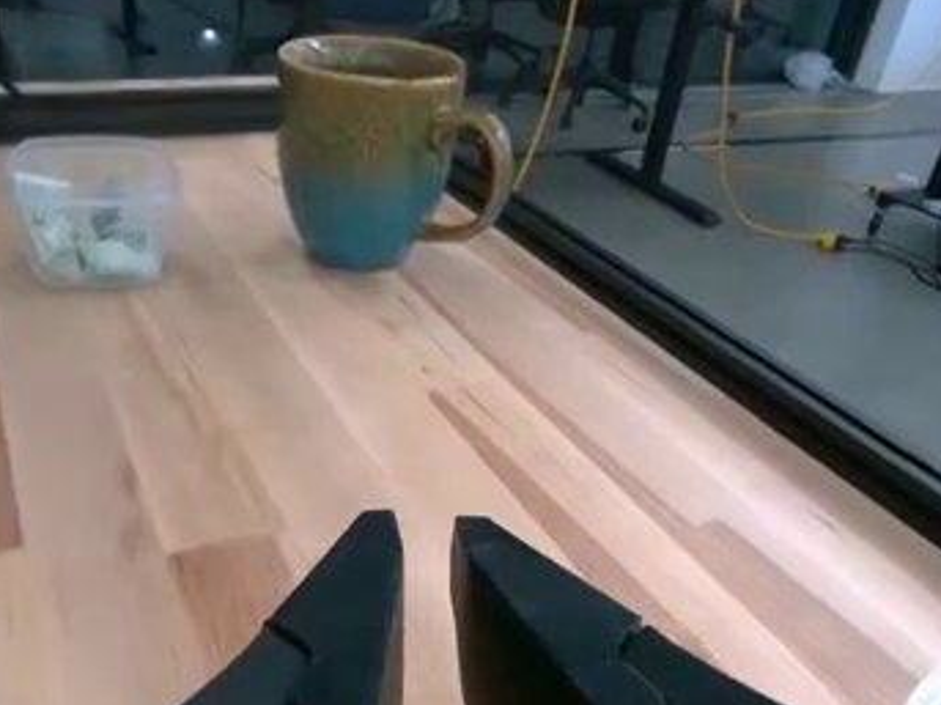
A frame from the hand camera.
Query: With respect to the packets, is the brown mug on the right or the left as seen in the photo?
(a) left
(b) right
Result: b
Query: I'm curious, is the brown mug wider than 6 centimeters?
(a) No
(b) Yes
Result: b
